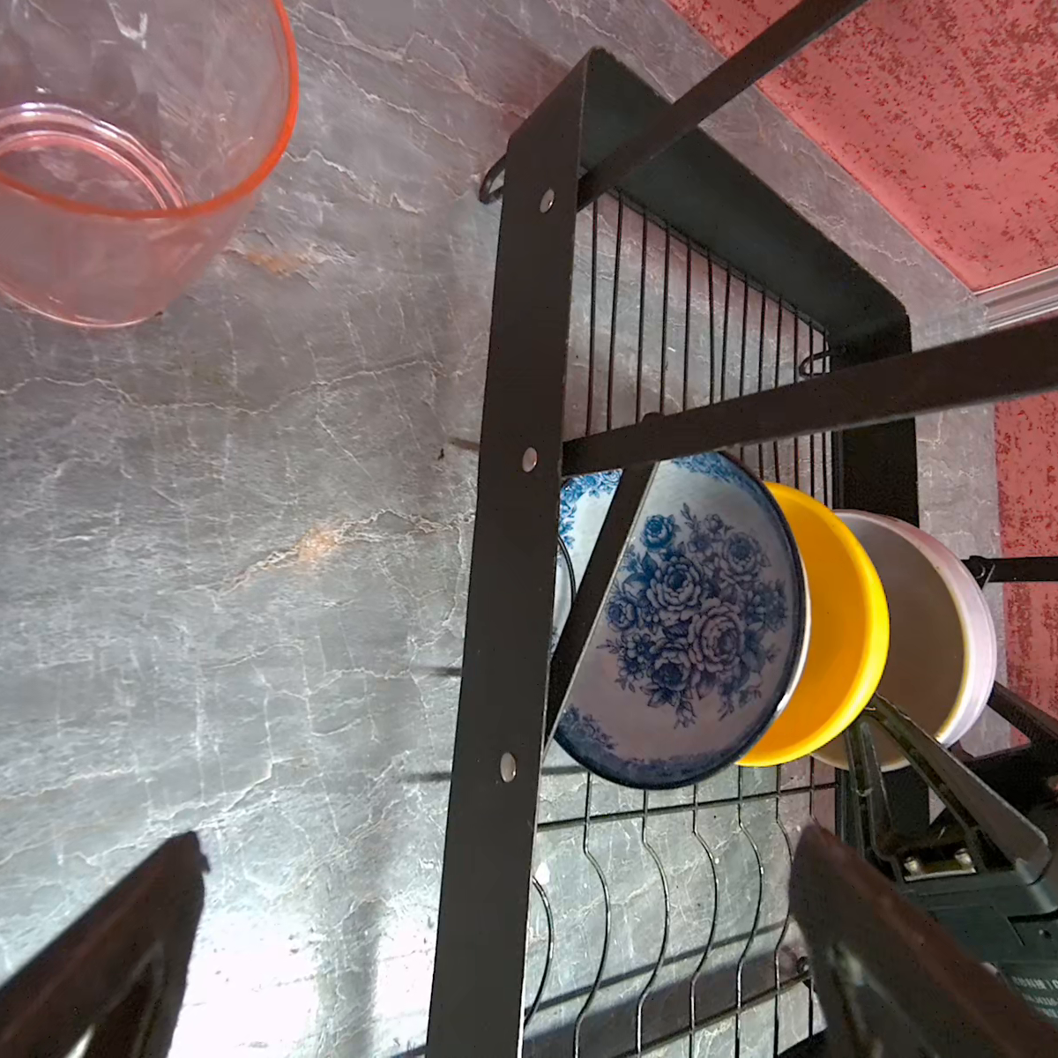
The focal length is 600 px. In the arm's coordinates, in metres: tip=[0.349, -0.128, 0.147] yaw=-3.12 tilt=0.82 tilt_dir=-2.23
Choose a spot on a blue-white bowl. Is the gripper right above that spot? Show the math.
Blue-white bowl: at (691, 614)
Where the gripper would land: (268, 733)
Error right in the picture ≈ 0.149 m
Error up in the picture ≈ 0.037 m
Picture right, in the arm's axes = (cos(yaw), sin(yaw)) = (cos(-3.12), sin(-3.12)) = (-1.000, -0.022)
Picture up, in the arm's axes = (-sin(yaw), cos(yaw)) = (0.022, -1.000)
Move = error right × picture right + error up × picture up = 0.149 × (-1.000, -0.022) + 0.037 × (0.022, -1.000) = (-0.148, -0.040) m
Goal = tip + move = (0.349, -0.128) + (-0.148, -0.040) = (0.201, -0.168) m
Length of the move = √((-0.148)² + (-0.040)²) = 0.153 m
Lined up (within 0.02 m)? 0.153 ≥ 0.02, so no
